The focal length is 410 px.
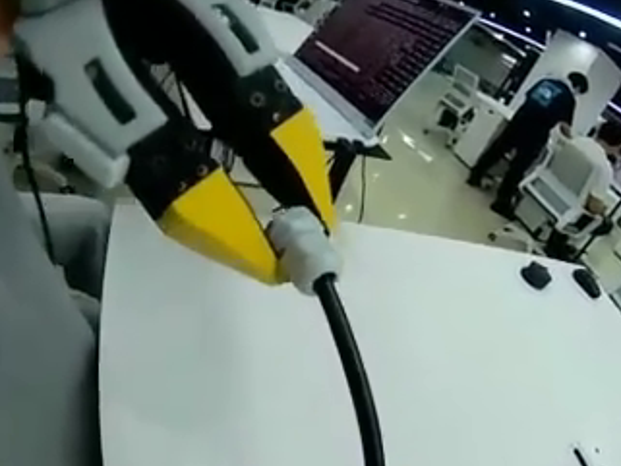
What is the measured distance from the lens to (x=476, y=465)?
0.35 m

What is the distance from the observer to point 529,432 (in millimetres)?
408

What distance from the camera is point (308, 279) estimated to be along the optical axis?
0.403 feet

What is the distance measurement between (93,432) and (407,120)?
4621 mm

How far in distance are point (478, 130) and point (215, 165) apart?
13.455ft

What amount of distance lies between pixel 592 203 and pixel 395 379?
2580mm

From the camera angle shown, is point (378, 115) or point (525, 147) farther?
point (525, 147)

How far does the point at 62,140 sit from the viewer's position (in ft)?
0.34

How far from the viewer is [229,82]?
0.13 meters

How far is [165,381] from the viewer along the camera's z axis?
329 millimetres

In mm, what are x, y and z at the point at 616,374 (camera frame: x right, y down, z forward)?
(590, 252, 594)

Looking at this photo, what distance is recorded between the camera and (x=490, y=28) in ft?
17.24

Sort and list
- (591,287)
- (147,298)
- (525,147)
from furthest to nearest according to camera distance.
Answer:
(525,147) > (591,287) > (147,298)

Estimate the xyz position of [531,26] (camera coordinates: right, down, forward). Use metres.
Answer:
(3.115, -3.404, 5.074)

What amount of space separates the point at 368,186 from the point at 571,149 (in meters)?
1.37

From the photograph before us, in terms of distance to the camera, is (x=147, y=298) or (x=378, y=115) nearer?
(x=147, y=298)

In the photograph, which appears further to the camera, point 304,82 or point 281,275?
point 304,82

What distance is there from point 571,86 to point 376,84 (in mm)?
3014

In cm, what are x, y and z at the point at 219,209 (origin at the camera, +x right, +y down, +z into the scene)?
(-2.7, -0.8, 12.0)

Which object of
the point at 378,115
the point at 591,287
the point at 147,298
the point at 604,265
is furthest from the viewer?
the point at 604,265

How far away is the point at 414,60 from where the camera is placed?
20.29 inches

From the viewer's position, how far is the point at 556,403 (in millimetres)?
469

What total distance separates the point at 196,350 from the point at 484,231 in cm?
283.4
